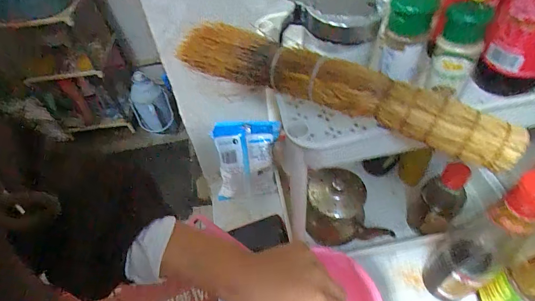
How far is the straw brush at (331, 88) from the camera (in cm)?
28.0
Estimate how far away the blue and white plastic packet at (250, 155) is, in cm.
54.6
